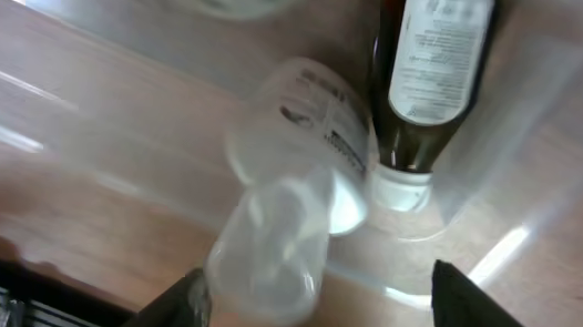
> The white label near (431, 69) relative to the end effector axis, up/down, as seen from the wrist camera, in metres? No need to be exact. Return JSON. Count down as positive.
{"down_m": -0.04}
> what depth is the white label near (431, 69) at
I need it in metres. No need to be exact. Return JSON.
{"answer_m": 0.16}
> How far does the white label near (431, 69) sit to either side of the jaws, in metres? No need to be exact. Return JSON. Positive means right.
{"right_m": 0.05}
